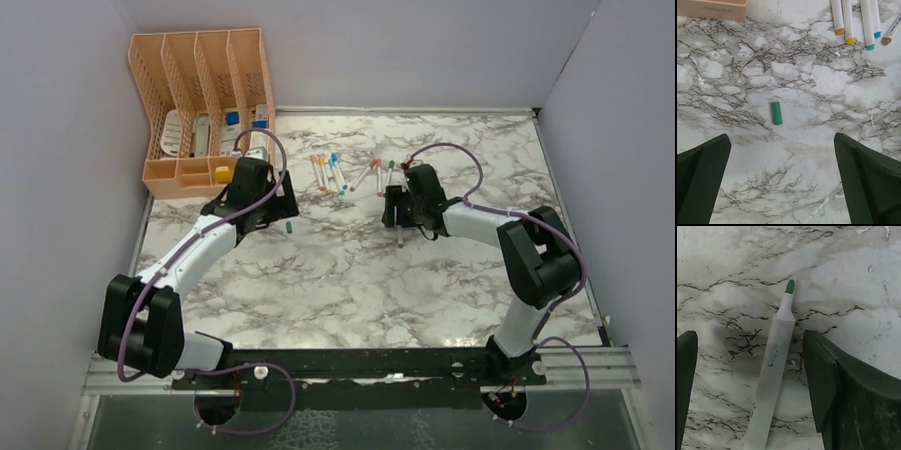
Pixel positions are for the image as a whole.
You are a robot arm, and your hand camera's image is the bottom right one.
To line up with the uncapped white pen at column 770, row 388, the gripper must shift right.
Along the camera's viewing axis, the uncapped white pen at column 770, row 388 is 156 mm out.
